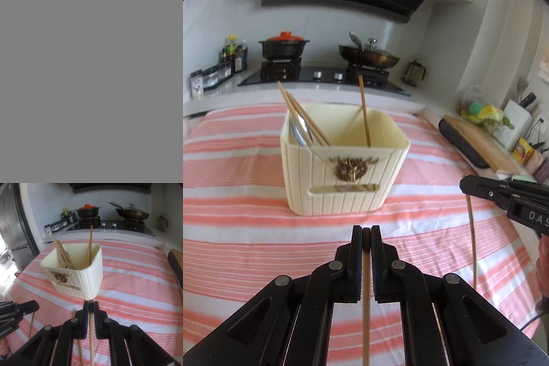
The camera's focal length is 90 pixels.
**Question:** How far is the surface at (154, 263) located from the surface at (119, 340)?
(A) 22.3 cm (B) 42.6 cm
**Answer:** (B) 42.6 cm

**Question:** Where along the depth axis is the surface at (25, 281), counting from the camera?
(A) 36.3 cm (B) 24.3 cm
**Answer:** (A) 36.3 cm

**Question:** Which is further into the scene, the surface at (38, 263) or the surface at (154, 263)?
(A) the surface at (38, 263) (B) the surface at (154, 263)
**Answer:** (A) the surface at (38, 263)

